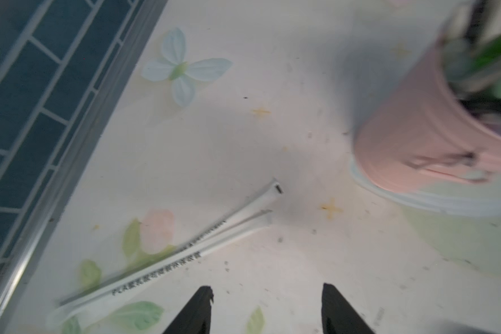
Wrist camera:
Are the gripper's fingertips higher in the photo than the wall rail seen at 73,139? no
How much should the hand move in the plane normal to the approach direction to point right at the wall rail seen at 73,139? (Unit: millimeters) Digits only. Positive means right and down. (-248, -21)
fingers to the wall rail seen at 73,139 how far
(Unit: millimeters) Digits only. 307
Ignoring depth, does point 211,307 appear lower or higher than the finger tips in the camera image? lower
